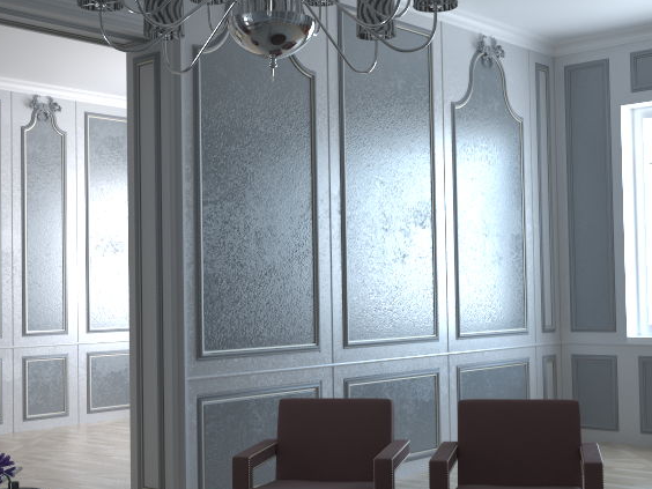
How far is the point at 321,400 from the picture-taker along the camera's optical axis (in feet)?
13.0

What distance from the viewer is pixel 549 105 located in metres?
7.07

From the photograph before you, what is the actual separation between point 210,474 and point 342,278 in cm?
129

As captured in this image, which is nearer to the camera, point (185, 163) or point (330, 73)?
point (185, 163)

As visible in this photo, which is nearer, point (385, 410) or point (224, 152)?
point (385, 410)

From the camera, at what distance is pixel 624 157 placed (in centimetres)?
683

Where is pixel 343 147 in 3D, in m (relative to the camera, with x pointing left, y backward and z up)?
(-0.10, -5.45, 0.52)

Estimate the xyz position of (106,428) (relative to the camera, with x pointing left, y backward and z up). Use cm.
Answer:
(173, -814, -145)

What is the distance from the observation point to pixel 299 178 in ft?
17.1

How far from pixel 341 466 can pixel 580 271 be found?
360 cm

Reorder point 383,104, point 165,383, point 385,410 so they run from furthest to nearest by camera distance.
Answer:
point 383,104 → point 165,383 → point 385,410

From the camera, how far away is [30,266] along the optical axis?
8.17 m

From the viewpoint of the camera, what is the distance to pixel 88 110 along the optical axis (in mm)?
8643

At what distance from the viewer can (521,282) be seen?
6731 mm

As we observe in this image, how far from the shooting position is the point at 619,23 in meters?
6.61

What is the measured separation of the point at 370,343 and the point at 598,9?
255 cm

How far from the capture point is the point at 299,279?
17.0ft

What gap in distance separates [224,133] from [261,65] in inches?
17.3

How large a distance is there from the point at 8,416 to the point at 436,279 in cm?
383

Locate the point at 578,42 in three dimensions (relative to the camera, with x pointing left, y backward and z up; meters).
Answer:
(-1.73, -7.00, 1.39)

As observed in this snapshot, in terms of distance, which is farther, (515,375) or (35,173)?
(35,173)

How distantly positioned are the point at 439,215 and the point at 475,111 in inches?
30.8

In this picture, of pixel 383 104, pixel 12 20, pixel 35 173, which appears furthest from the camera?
pixel 35 173
